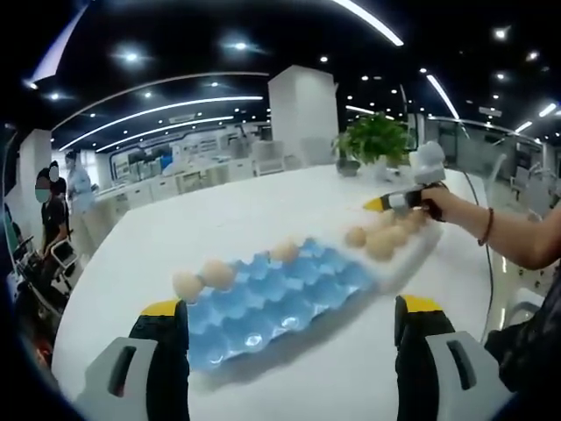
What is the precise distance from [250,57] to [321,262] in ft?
13.637

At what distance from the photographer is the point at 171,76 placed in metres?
2.406

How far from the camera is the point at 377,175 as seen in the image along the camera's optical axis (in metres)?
0.829

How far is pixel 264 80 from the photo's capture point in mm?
3748

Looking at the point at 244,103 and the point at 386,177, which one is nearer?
the point at 386,177

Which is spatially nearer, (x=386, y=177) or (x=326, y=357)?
(x=326, y=357)

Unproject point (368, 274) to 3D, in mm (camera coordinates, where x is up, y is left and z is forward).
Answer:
(-78, -103, 213)

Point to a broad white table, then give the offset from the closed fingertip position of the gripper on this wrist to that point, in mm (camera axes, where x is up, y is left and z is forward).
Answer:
(289, 210), offset (56, -7, 416)

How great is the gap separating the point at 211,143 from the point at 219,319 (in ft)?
18.595

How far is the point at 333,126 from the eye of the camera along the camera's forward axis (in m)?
3.631

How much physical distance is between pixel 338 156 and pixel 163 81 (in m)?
3.920

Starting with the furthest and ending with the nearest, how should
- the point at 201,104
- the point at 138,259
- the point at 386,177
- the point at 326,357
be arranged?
the point at 201,104 → the point at 386,177 → the point at 138,259 → the point at 326,357

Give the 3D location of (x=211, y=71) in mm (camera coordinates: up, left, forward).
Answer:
(2950, 1597, 2808)

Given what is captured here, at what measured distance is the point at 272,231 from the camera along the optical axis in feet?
1.389

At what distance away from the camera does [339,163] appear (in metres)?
1.014

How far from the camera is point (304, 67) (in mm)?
2903

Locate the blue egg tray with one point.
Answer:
[276,294]

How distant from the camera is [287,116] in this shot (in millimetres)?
3452

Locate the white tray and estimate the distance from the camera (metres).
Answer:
[412,250], 0.243 metres

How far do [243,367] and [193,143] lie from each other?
225.71 inches
